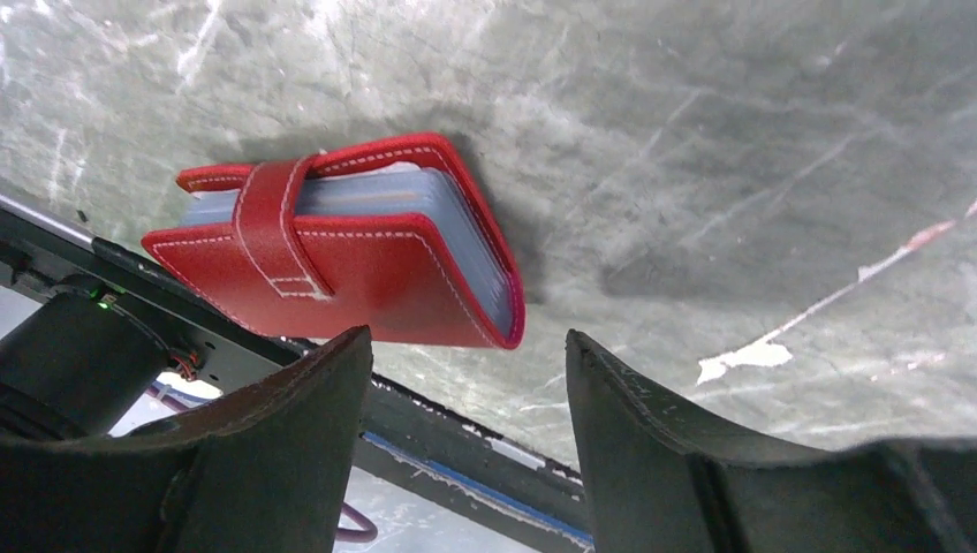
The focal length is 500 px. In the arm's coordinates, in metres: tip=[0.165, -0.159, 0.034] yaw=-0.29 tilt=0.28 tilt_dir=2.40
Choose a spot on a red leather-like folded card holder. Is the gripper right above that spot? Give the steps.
Red leather-like folded card holder: at (347, 259)
Spot straight below the gripper: (467, 336)
Offset right in the image: about -0.030 m
Offset up in the image: about 0.030 m
Image right, in the arm's axes = (cos(yaw), sin(yaw)) = (cos(-0.29), sin(-0.29)) = (0.958, -0.286)
Image up, in the arm's axes = (-sin(yaw), cos(yaw)) = (0.286, 0.958)
Move = offset right * image right + offset up * image up = -0.030 * (0.958, -0.286) + 0.030 * (0.286, 0.958) = (-0.020, 0.037) m
Goal = tip + move = (0.165, -0.159) + (-0.020, 0.037) = (0.145, -0.122) m
Length of the move = sqrt((-0.020)^2 + 0.037^2) = 0.042 m
Lined up (within 0.02 m)? 0.042 >= 0.02, so no
